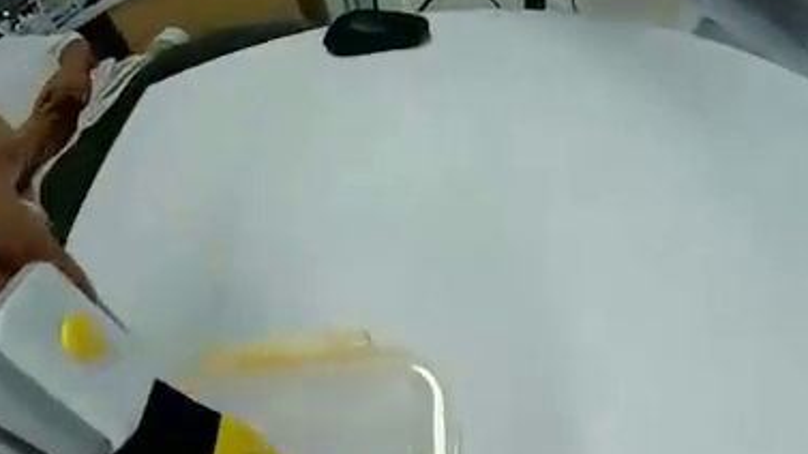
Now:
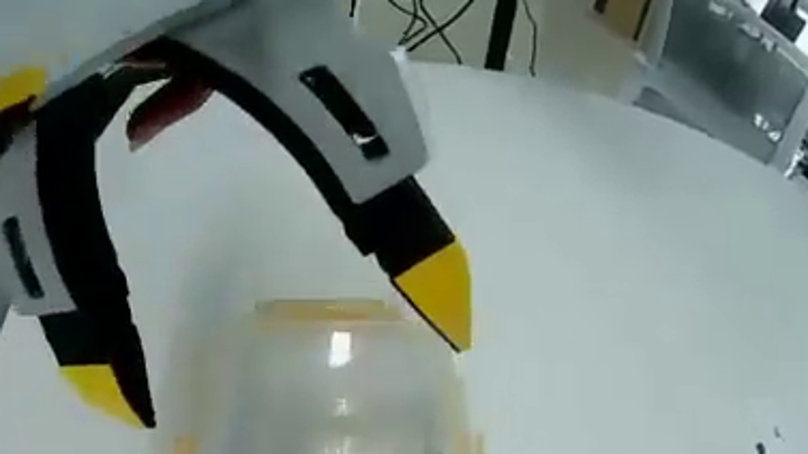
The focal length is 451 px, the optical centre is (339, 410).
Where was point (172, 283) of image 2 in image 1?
[168, 308]
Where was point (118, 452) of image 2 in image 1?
out of view
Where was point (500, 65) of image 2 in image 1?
[541, 4]
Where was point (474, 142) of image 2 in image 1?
[511, 94]
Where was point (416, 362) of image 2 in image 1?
[435, 389]
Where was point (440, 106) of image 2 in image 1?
[468, 57]
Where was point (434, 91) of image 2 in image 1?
[460, 41]
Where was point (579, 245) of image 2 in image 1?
[648, 211]
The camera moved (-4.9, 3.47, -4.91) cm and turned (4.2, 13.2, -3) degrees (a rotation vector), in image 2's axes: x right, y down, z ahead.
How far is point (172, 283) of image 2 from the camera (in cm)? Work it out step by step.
In image 1: (168, 308)
Lens distortion: too large to triangulate
Depth by eye ~ 29.0 cm
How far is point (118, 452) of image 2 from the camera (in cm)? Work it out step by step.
In image 1: out of view, so can't triangulate
Depth by eye ~ 24.2 cm
